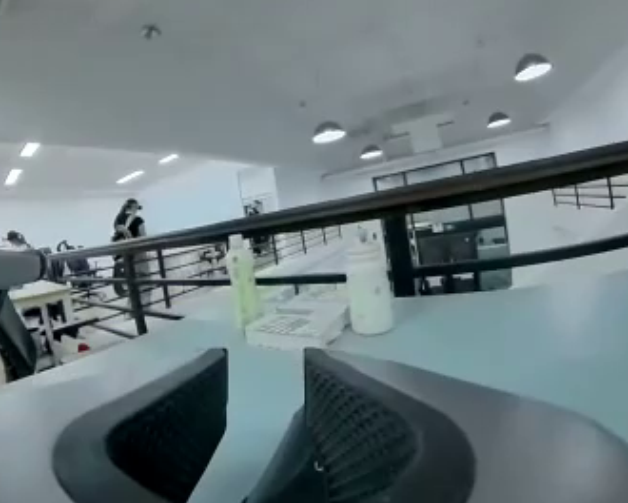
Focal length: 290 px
The difference in camera distance, the spot at 210,65 minus the spot at 90,122, is 93cm.
In terms of distance to the camera, between the spot at 164,342 and the spot at 223,128 the larger belongs to the spot at 223,128.
The spot at 415,42 appears at a camera distance of 393cm.
The straight-line distance between the spot at 164,342 and the spot at 223,128 is 443cm.
